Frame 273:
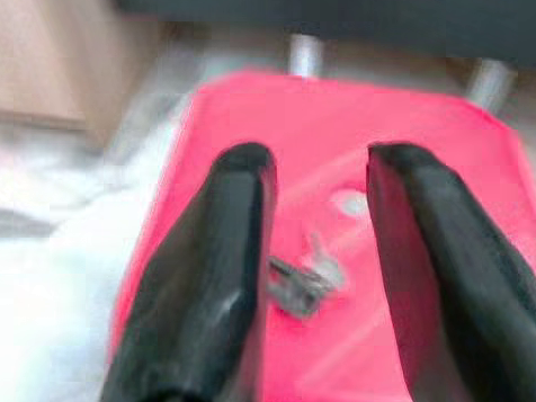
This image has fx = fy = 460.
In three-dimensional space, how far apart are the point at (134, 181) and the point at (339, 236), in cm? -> Around 67 centimeters.
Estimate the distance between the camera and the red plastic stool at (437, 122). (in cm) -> Around 36 centimeters.
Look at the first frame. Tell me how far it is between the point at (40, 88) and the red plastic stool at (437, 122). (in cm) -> Around 69 centimeters.
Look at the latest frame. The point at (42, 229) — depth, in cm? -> Around 80 centimeters.
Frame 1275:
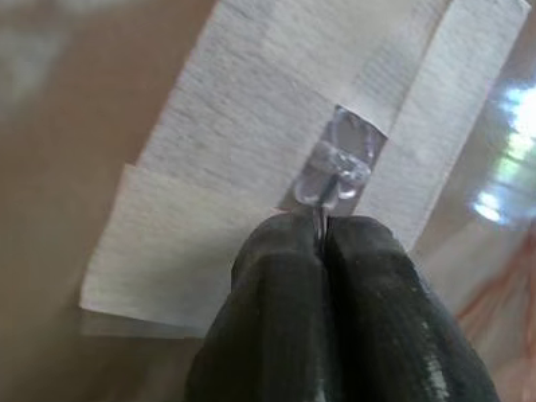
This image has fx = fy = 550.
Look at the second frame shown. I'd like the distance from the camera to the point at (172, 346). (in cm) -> Around 11 centimeters.
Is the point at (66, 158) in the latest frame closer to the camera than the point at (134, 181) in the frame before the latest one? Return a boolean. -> True
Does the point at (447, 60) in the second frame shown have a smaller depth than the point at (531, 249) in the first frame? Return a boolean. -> True
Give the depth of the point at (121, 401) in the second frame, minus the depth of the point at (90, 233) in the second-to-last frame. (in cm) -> -69 centimeters.
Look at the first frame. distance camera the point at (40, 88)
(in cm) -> Around 79 centimeters.
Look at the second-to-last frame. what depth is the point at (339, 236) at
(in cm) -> Around 28 centimeters.
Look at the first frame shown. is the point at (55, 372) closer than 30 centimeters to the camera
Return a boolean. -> False
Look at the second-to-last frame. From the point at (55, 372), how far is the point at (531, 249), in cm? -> Around 63 centimeters.
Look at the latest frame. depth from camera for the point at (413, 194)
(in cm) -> Around 14 centimeters.
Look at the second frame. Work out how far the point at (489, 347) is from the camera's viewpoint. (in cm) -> Around 23 centimeters.
